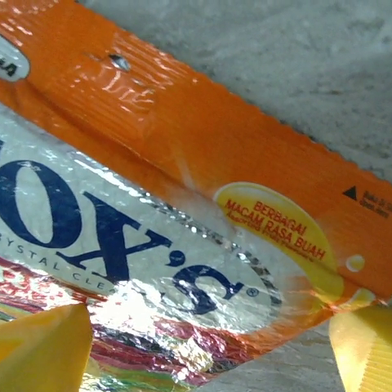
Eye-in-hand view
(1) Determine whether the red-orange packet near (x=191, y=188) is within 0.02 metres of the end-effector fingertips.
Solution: no
